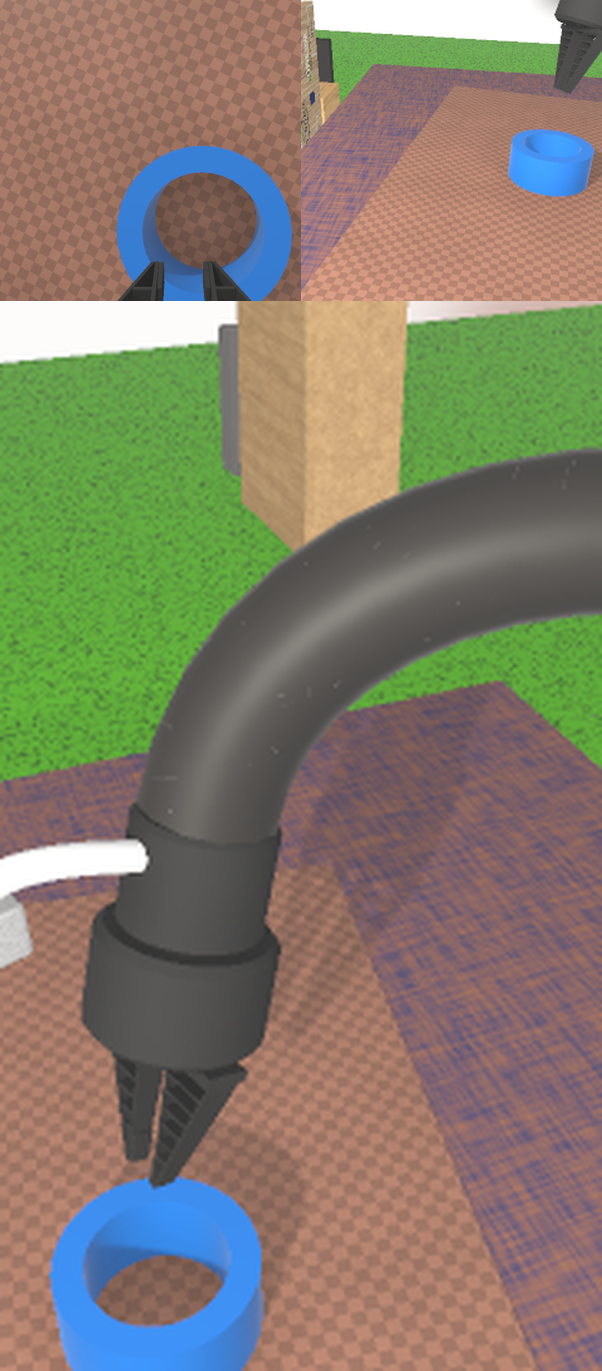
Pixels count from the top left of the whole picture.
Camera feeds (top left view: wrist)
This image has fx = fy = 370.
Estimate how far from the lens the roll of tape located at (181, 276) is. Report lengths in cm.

~25.5 centimeters

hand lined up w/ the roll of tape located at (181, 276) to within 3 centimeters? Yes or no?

no

